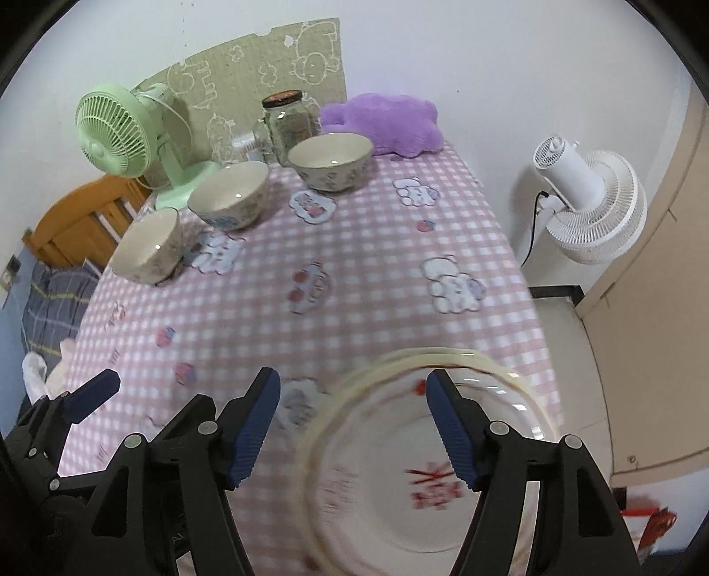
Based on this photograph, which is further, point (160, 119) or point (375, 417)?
point (160, 119)

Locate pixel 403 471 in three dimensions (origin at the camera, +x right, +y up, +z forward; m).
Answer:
(0.038, -0.126, 0.175)

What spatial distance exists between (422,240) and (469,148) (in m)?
0.38

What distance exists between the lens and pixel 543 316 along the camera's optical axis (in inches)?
39.79

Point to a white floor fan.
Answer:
[590,204]

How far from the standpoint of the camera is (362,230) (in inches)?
13.49

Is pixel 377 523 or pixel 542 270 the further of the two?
pixel 542 270

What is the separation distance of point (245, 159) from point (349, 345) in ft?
1.35

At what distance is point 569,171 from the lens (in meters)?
0.34

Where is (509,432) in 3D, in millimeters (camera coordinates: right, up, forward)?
(51, -42, 71)

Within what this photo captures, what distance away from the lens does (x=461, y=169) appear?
41.1cm

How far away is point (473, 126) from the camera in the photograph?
0.46 m

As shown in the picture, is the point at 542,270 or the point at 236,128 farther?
the point at 542,270

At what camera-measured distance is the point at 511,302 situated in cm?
26.6

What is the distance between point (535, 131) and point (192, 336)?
78.0 cm

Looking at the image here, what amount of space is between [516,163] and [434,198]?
0.38 metres

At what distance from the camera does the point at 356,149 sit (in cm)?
37.1

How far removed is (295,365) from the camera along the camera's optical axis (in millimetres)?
254
